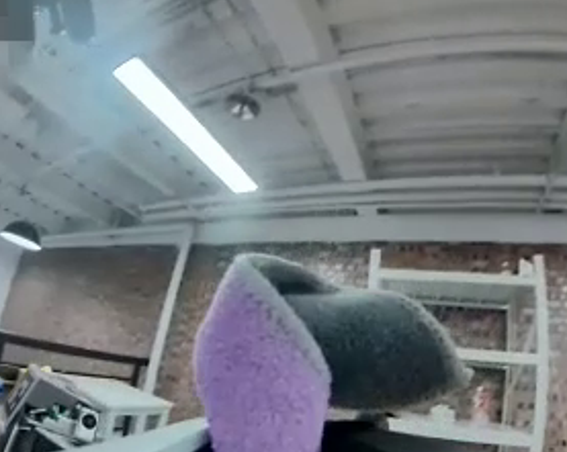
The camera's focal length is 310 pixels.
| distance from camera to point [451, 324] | 6.6 ft |
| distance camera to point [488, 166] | 7.6 ft |
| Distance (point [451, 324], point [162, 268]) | 10.0 ft |
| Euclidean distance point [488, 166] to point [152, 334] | 12.0 ft |
